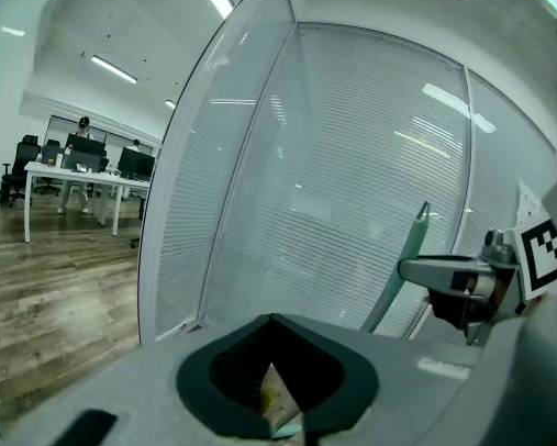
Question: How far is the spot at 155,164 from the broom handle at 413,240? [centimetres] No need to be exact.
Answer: 74

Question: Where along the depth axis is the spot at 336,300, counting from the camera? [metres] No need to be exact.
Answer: 0.82

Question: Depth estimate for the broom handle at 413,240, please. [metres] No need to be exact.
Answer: 0.17

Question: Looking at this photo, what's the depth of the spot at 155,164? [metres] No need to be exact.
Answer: 0.51

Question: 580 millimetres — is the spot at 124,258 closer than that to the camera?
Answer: No.

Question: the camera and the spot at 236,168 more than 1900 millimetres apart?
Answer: No.

